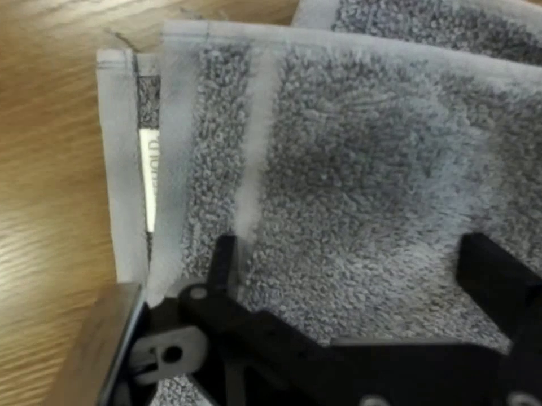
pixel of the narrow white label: (148, 175)
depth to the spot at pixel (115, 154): 15.3 centimeters
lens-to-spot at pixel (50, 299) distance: 17.6 centimeters
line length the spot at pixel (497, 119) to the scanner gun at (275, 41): not in this picture
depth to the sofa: can't see any sofa
